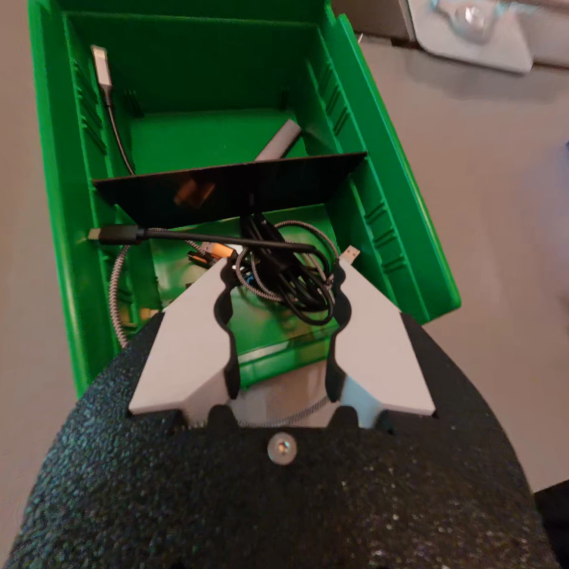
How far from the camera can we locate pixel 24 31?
243mm

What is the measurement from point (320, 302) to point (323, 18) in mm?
247

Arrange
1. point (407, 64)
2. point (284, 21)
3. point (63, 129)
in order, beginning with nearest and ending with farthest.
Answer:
point (63, 129), point (284, 21), point (407, 64)

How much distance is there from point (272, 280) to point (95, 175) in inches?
5.50

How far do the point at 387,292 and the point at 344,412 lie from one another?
6.50 inches

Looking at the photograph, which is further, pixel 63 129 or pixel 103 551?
pixel 63 129

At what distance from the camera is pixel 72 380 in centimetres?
18.7

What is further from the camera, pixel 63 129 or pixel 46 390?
pixel 46 390

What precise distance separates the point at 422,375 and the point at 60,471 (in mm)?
90

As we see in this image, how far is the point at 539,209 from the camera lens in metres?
0.340

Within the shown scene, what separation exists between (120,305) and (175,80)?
22.4 centimetres

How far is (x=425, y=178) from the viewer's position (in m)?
0.310

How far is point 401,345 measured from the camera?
79mm

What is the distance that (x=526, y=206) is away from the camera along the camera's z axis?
1.103 feet

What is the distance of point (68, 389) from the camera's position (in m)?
0.185

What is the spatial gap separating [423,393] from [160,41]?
30.3 centimetres

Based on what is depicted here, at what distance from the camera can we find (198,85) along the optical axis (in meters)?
0.239

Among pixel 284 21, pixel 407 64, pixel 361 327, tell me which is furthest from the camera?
pixel 407 64

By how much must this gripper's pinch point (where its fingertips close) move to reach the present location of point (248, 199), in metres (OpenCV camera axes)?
(-0.033, -0.062, 0.063)

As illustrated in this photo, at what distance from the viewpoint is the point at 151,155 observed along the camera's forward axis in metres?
0.240

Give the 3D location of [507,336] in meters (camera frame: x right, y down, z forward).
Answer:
(0.264, 0.061, 0.282)

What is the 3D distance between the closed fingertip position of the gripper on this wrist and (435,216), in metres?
0.251

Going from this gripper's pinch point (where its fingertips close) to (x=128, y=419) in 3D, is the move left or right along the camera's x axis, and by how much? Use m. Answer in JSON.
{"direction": "left", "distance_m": 0.038}

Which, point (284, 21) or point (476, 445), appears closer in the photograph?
point (476, 445)

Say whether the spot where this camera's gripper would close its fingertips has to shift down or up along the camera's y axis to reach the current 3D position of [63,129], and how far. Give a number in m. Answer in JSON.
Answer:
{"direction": "up", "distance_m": 0.075}

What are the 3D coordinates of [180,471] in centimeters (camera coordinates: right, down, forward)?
(-2.0, 3.6, 4.6)

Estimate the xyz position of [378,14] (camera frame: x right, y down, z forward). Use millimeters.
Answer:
(143, -409, 361)
